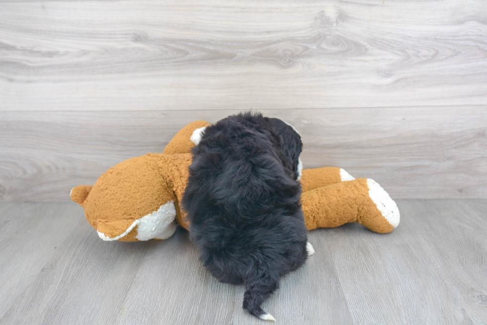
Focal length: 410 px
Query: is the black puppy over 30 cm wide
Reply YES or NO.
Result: NO
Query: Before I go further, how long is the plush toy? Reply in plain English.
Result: Roughly 59.7 cm at its longest.
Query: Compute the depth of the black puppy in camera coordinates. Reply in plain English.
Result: 64.4 cm.
